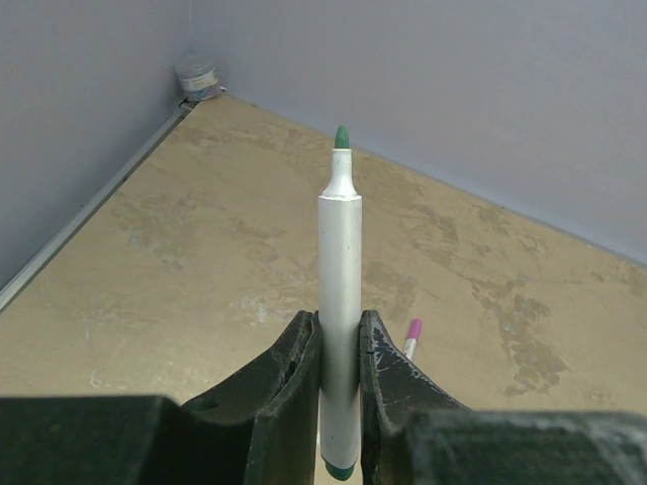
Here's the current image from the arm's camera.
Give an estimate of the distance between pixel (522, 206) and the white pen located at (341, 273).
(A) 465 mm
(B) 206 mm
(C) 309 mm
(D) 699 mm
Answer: (D)
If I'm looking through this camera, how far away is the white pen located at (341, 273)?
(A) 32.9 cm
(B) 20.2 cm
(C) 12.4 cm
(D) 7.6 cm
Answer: (C)
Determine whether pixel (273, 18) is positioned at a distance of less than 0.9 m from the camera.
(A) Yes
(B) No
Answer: (A)
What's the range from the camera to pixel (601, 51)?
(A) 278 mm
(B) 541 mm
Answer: (B)
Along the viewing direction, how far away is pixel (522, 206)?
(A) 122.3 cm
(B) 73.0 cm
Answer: (B)
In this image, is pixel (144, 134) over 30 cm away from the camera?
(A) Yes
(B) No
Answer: (A)
